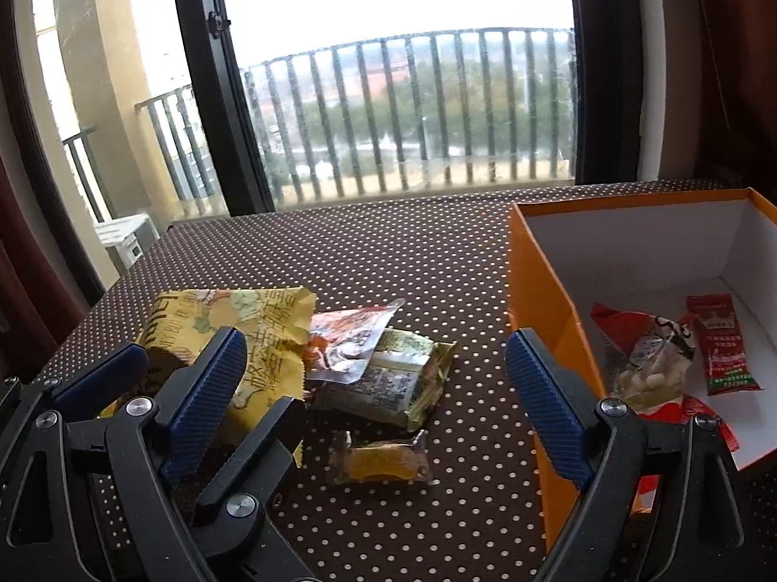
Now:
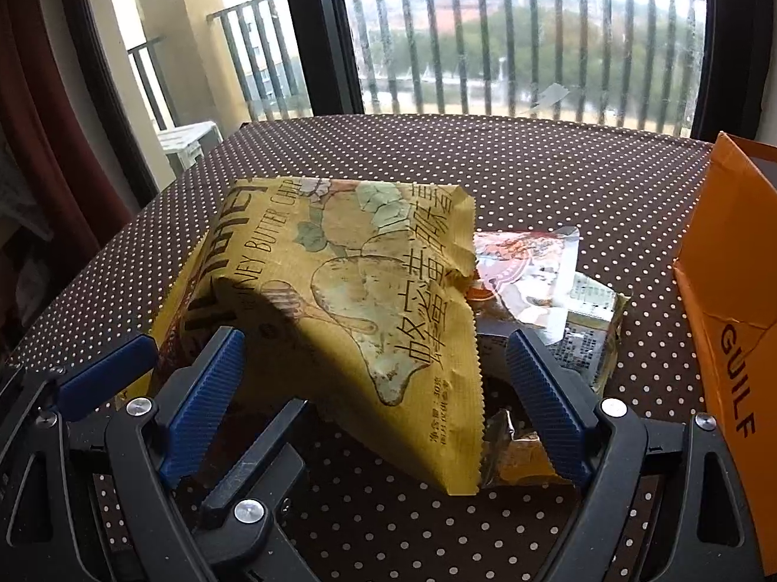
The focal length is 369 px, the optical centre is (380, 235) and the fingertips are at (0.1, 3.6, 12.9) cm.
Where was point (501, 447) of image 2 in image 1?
[345, 455]
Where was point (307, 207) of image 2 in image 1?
[200, 308]
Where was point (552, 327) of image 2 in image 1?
[354, 373]
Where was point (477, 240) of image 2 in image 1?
[321, 319]
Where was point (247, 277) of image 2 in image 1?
[165, 345]
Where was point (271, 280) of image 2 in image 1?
[178, 346]
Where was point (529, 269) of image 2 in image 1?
[348, 336]
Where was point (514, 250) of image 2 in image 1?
[344, 323]
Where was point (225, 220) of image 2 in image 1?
[154, 316]
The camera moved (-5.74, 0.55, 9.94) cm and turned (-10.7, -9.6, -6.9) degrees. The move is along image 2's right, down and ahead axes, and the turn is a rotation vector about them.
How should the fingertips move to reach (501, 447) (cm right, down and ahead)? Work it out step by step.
Match in image 1: (345, 455)
Lens distortion: too large to triangulate
Estimated depth ≈ 13.9 cm
Right of the camera ≈ 5.4 cm
Down from the camera ≈ 9.5 cm
Offset = (right, down, depth) - fingertips = (5.4, 9.5, 13.9) - (0.1, 3.6, 12.9) = (5.3, 5.9, 1.0) cm
If I closed now, would that point be between the fingertips? no
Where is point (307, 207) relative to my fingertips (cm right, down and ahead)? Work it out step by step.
Match in image 1: (200, 308)
Lens distortion: too large to triangulate
Estimated depth ≈ 15.5 cm
Right of the camera = (x - centre x) × depth / focal length = (307 - 380) × 15.5 / 369 = -3.1 cm
Down from the camera = (y - centre y) × depth / focal length = (207 - 235) × 15.5 / 369 = -1.2 cm
Offset = (right, down, depth) - fingertips = (-3.1, -1.2, 15.5) - (0.1, 3.6, 12.9) = (-3.2, -4.8, 2.6) cm
If I closed now, would that point be between the fingertips? no
